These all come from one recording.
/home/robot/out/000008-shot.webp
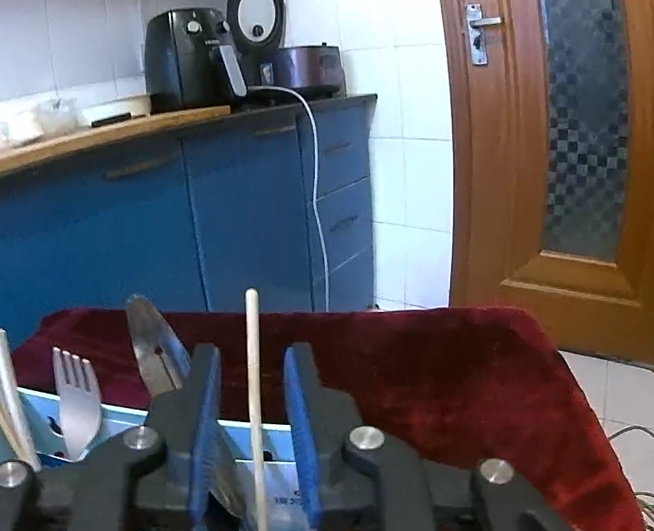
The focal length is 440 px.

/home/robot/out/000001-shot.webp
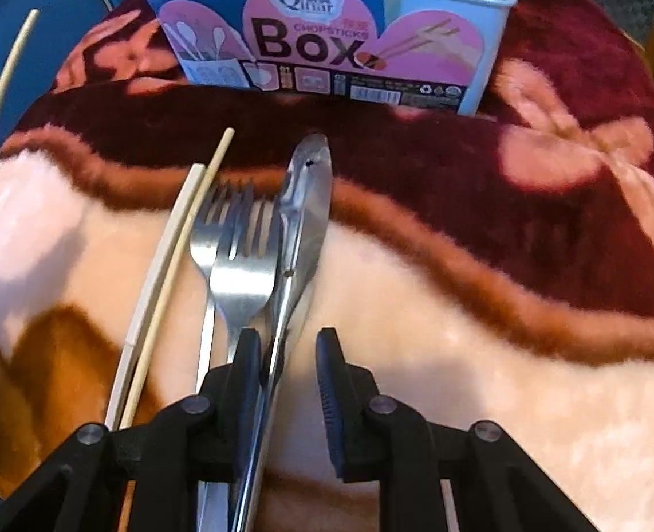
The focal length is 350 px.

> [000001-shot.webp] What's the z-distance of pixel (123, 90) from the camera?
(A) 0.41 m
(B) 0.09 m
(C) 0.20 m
(C) 0.20 m
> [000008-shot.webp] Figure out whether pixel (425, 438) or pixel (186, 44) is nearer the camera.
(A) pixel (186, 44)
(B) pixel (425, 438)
(B) pixel (425, 438)
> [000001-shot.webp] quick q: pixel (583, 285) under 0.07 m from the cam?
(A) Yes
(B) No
(B) No
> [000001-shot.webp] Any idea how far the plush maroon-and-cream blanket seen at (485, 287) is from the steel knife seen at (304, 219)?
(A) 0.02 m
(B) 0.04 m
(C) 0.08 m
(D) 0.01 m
(C) 0.08 m
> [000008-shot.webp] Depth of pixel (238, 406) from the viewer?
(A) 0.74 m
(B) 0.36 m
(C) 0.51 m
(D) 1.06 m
(B) 0.36 m
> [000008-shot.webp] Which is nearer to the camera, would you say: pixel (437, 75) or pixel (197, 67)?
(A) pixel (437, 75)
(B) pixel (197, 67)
(B) pixel (197, 67)
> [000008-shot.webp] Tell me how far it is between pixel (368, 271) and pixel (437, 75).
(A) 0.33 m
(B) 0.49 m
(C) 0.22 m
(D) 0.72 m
(D) 0.72 m
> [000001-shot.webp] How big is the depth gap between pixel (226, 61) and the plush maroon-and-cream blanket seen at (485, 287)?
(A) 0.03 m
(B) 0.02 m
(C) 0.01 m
(A) 0.03 m
